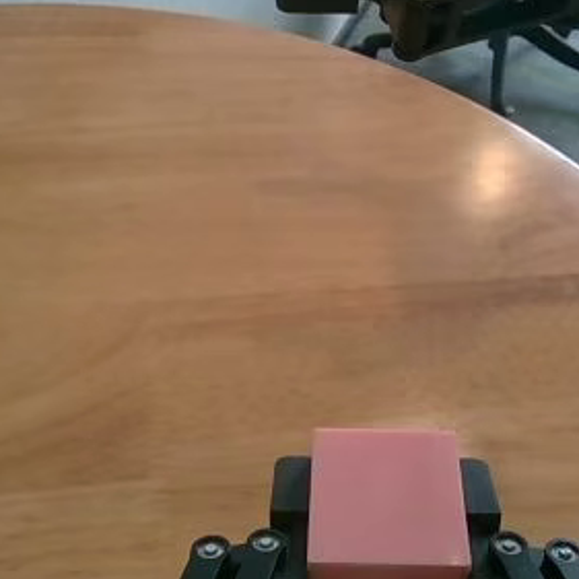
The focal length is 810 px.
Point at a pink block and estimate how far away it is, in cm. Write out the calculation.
Pixel: (388, 530)
Edges: (310, 530), (466, 530)
Apparent size = 466 - 310 = 156 px
Actual size ≈ 2.9 cm
Depth = focal length * actual size / apparent size = 810 * 2.9 / 156 = 15.1 cm
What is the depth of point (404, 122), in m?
0.40
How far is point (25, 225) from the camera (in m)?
0.33
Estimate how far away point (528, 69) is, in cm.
176.0
